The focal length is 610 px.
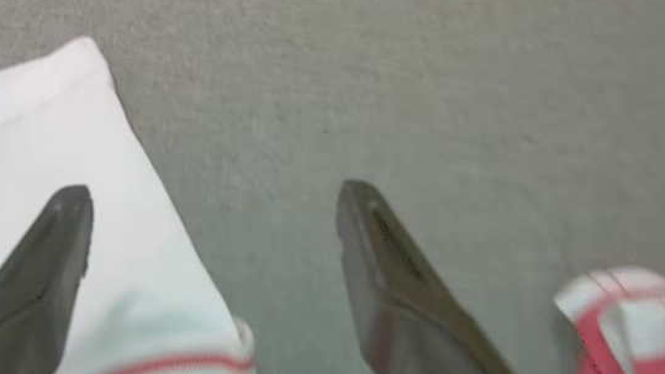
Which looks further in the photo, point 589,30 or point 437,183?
point 589,30

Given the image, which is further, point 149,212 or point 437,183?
point 437,183

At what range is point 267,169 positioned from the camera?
202 millimetres

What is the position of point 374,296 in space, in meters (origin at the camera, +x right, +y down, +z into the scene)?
(0.005, 0.015, 0.088)

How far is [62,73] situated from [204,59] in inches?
1.98

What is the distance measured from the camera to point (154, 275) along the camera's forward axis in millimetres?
171

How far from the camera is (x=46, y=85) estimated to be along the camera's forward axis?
0.629ft

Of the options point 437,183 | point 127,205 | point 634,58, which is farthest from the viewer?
point 634,58

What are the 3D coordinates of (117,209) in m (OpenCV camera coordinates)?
(-0.065, 0.007, 0.178)

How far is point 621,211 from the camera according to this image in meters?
0.23

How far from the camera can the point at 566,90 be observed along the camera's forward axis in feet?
0.79

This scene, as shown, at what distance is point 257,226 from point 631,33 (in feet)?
0.56

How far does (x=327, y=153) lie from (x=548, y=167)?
0.249 feet

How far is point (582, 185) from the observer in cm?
22.6

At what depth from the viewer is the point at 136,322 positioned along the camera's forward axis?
16.5 cm

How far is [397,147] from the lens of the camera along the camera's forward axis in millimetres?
216

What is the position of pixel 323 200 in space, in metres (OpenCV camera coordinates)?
(-0.003, 0.004, 0.202)

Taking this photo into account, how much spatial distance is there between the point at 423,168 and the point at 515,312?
52mm

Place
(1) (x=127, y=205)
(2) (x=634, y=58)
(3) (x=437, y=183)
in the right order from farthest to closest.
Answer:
(2) (x=634, y=58), (3) (x=437, y=183), (1) (x=127, y=205)

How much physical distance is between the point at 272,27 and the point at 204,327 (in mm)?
115

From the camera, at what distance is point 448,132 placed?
22.2 centimetres

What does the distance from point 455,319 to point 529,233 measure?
0.459ft

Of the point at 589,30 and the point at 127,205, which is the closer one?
the point at 127,205
